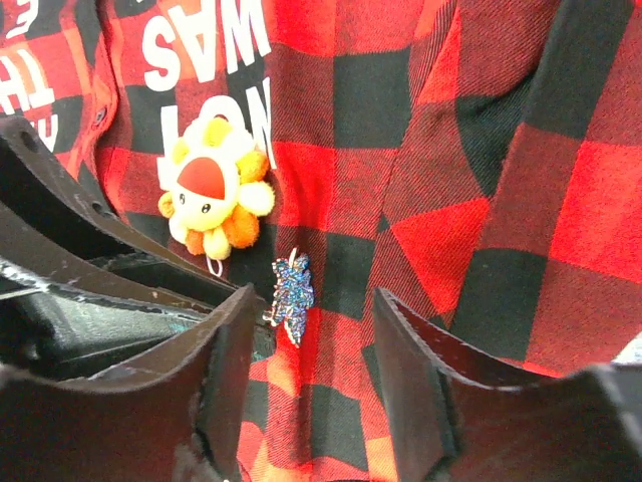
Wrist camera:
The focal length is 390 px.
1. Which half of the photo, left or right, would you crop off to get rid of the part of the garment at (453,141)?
Right
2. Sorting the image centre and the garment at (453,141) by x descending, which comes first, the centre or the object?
The object
